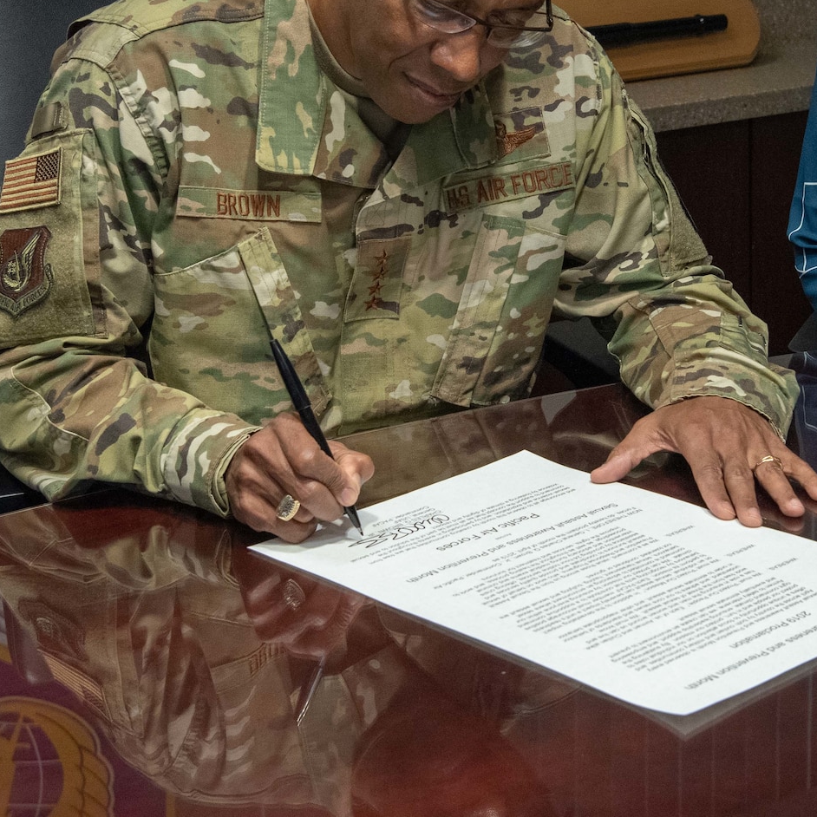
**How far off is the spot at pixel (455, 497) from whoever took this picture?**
The distance between the lens and the spot at pixel (455, 497) is 1.57 meters.

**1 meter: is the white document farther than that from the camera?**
yes

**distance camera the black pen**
From the lens, the black pen is about 1.56 meters away.

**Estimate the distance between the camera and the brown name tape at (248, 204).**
Measured from the camera, the brown name tape at (248, 204) is 1.74 meters away.

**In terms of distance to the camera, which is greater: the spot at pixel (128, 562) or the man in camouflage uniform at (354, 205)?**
Measured from the camera, the farther of the spot at pixel (128, 562) and the man in camouflage uniform at (354, 205) is the man in camouflage uniform at (354, 205).

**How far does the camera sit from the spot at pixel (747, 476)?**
The distance from the camera to the spot at pixel (747, 476) is 1.58 meters.

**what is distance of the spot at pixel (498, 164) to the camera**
As far as I can tell, the spot at pixel (498, 164) is 1.83 meters from the camera.

